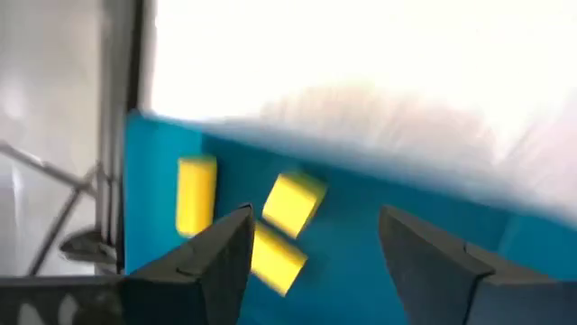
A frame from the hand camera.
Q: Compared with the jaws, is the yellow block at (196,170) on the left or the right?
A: Left
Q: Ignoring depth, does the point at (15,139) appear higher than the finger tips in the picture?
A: Yes
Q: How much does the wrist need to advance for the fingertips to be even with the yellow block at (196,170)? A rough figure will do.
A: 13 centimeters
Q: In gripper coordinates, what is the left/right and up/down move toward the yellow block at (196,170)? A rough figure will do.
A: 9 centimeters to the left / 3 centimeters down
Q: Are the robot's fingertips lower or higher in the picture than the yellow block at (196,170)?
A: Lower
